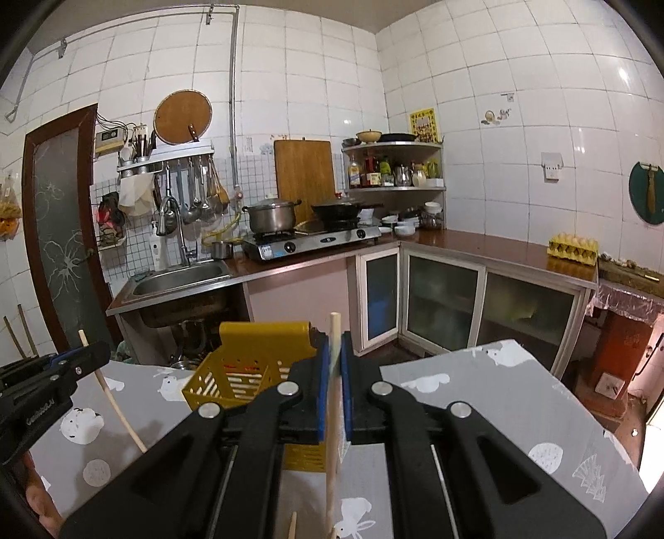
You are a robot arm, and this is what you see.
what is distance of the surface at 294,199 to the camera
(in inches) ~64.4 inches
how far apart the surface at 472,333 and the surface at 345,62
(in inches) ~86.9 inches
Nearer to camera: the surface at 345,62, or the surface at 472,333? the surface at 472,333
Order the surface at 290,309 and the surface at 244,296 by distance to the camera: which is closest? the surface at 244,296
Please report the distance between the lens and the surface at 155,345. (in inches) ~45.8 inches
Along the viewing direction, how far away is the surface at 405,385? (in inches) ~14.2 inches
